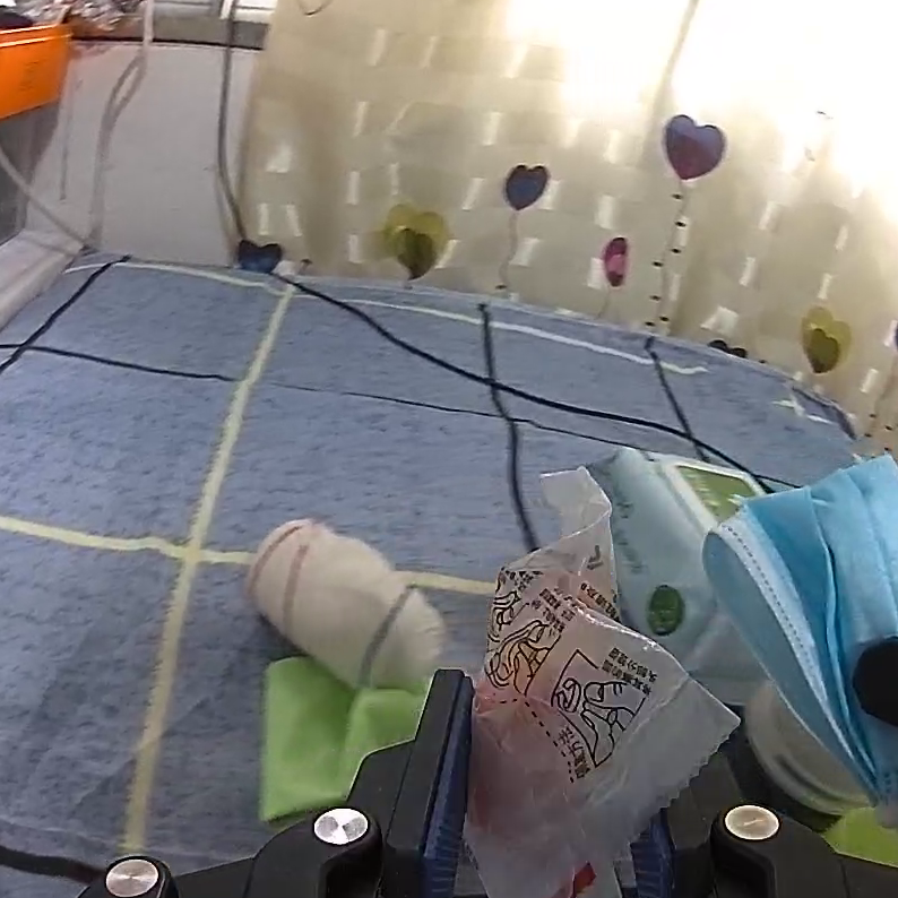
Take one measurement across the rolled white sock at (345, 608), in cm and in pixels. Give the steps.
True size ≈ 4.9 cm
Opposite edges: (308, 656), (385, 558)
Apparent size = sqrt((385 - 308)^2 + (656 - 558)^2) = 125 px
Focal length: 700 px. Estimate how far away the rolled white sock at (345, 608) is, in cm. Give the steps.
Distance from the camera = focal length * true size / apparent size = 700 * 4.9 / 125 = 27.4 cm
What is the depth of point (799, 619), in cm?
15.4
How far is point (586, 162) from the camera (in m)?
0.571
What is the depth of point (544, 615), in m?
0.107
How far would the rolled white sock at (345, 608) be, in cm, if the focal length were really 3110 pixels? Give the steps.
Distance from the camera = focal length * true size / apparent size = 3110 * 4.9 / 125 = 121.9 cm
